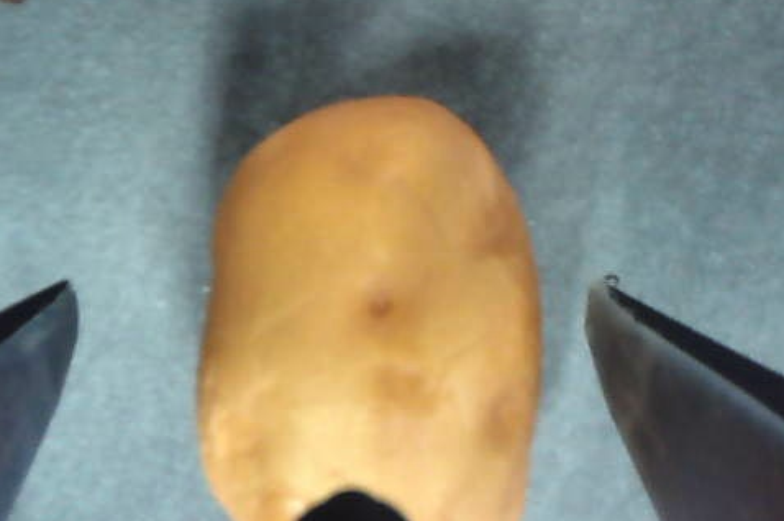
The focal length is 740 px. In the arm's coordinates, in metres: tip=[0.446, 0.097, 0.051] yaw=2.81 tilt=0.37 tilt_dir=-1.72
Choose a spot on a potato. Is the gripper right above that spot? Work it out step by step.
Potato: pixel (369, 326)
Going straight down, the gripper lands at: (340, 300)
Gap right in the image ≈ 0.007 m
Gap up in the image ≈ 0.002 m
Image right, in the arm's axes = (cos(yaw), sin(yaw)) = (cos(2.81), sin(2.81)) = (-0.946, 0.326)
Image up, in the arm's axes = (-sin(yaw), cos(yaw)) = (-0.326, -0.946)
Move = gap right · image right + gap up · image up = 0.007 · (-0.946, 0.326) + 0.002 · (-0.326, -0.946) = (-0.007, 0.000) m
Goal = tip + move = (0.446, 0.097) + (-0.007, 0.000) = (0.439, 0.097) m
Length of the move = √((-0.007)² + 0.000²) = 0.007 m
Lined up (within 0.02 m)? 0.007 < 0.02, so yes
